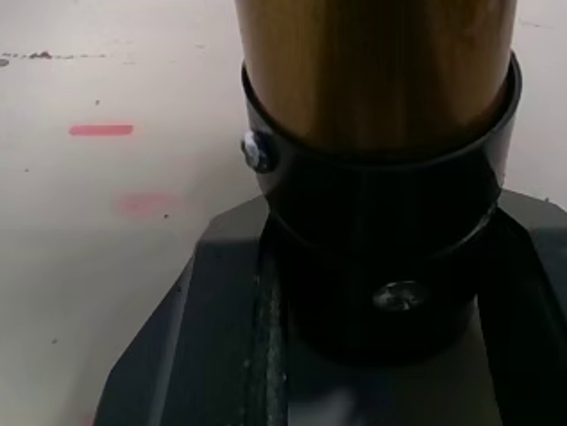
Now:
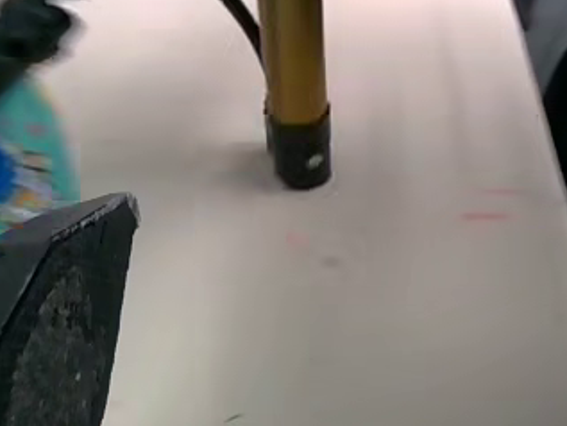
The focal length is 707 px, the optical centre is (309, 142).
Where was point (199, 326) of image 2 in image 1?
out of view
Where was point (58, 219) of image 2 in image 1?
on the gripper
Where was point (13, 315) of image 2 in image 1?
on the gripper
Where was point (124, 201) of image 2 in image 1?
on the gripper
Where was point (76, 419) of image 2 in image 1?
on the gripper
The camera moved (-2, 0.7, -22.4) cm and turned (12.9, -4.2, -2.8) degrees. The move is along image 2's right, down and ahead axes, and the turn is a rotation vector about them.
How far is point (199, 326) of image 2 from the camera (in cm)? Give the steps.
Same point in image 1: out of view, so can't triangulate
Estimated depth ≈ 26.2 cm
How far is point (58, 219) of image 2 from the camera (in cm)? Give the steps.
Same point in image 1: it moves with the camera, so can't triangulate
Estimated depth ≈ 8.4 cm
